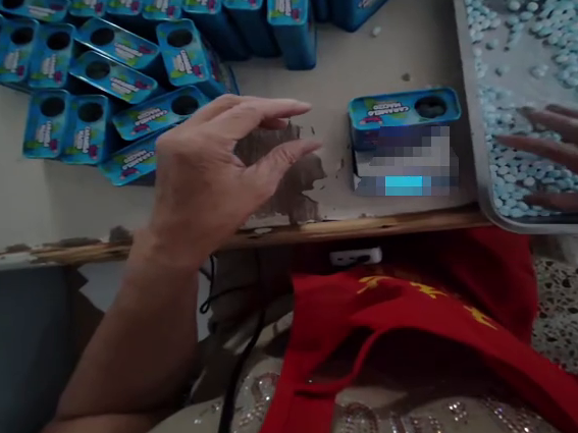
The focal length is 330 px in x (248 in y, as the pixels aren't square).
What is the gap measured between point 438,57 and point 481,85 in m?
0.07

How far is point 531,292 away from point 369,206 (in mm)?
267

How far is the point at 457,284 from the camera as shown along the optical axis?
391mm

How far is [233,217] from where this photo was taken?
20.4cm

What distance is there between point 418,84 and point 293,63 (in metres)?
0.14

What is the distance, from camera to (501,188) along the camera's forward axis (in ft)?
0.99

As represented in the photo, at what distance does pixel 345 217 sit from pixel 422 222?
79 mm

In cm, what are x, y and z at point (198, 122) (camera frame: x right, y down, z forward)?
(-5.1, -7.1, 18.2)

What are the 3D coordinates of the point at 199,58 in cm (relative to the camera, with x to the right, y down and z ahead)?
(-7.9, -18.2, 26.9)

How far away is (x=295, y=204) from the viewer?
0.36 m

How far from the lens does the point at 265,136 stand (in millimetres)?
360

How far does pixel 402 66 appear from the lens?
32.1 cm

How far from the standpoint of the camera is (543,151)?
25.4 centimetres

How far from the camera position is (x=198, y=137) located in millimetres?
177

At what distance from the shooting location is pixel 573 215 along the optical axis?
28.9 centimetres

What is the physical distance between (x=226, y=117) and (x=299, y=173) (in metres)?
0.17

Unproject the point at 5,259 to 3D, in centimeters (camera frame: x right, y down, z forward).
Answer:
(-31.1, 5.7, 41.7)
